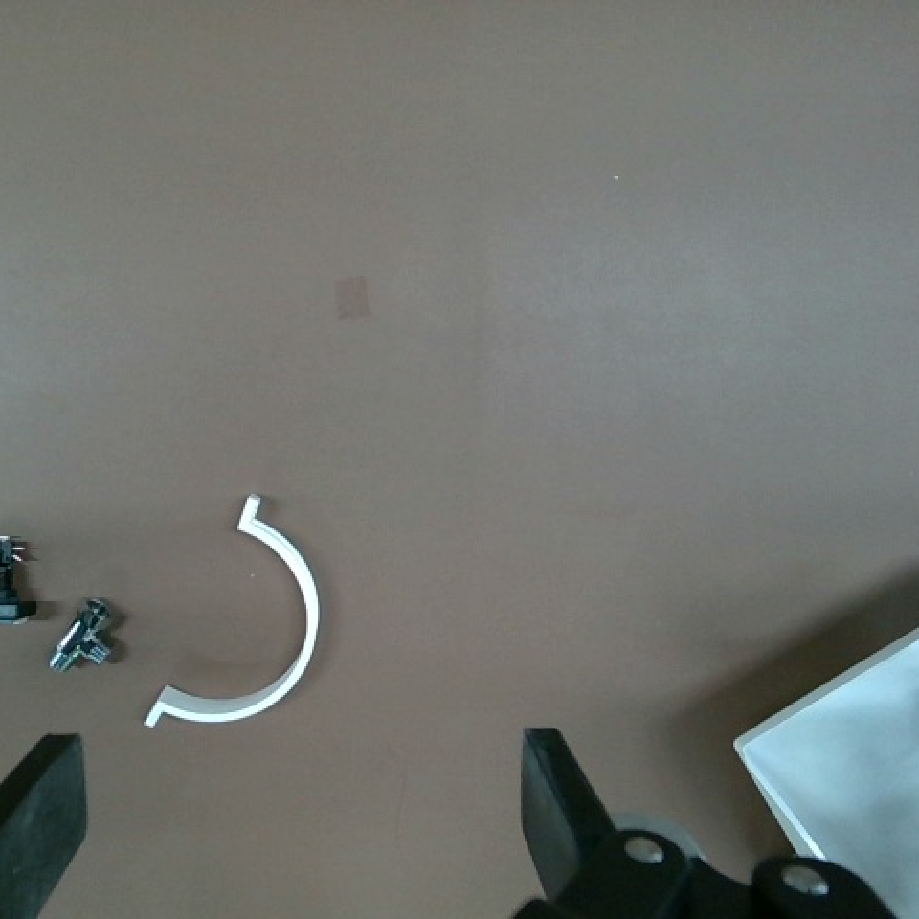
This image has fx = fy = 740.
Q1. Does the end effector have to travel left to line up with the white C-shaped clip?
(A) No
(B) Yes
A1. (B) Yes

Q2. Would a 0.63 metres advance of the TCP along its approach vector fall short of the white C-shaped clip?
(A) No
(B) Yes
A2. (A) No

